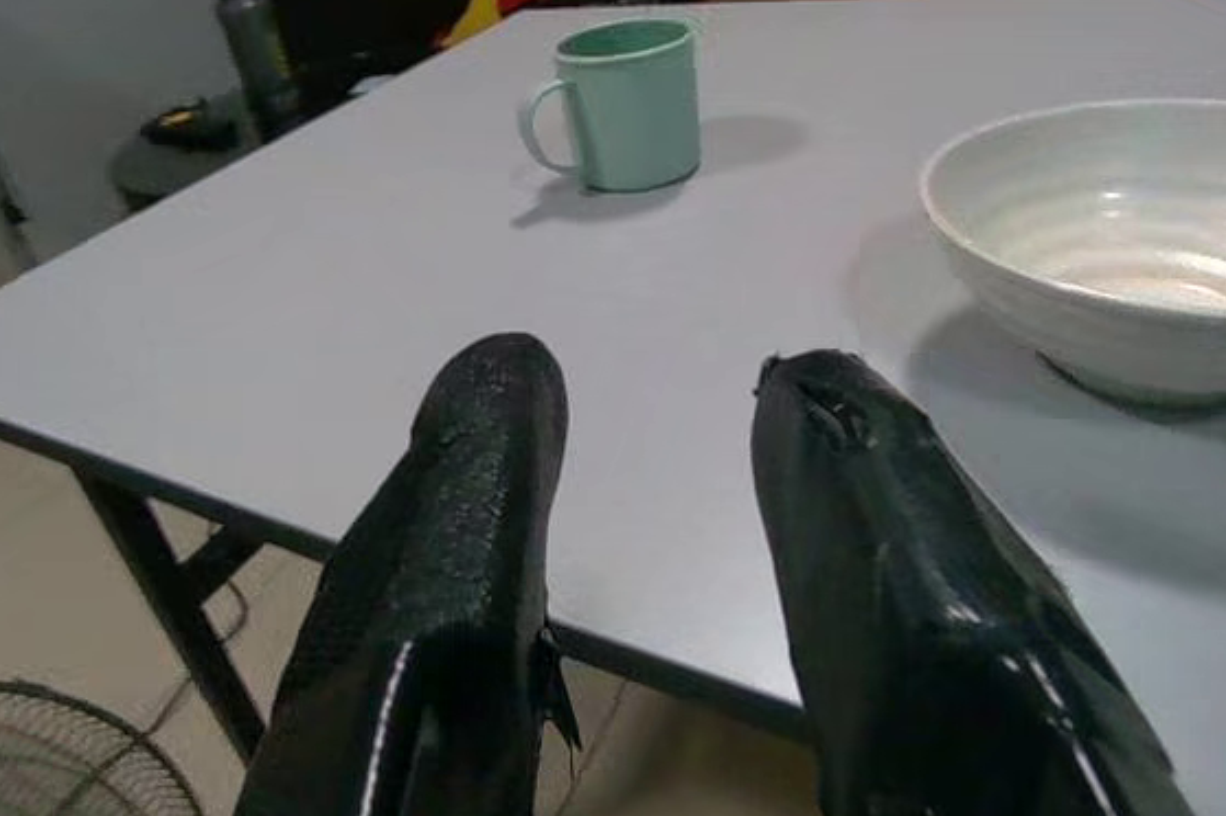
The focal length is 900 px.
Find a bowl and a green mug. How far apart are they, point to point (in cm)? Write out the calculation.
Bowl: pixel (1113, 227), depth: about 33.6 cm
Green mug: pixel (626, 82), depth: about 46.2 cm
Offset in the image plane: about 19.9 cm
Depth offset = 46.2 - 33.6 = 12.6 cm
Straight-line distance = sqrt(offset in the image plane^2 + depth offset^2) = sqrt(19.9^2 + 12.6^2) = 23.6 cm
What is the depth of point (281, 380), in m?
0.394
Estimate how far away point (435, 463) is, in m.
0.070
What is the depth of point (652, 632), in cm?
24.3
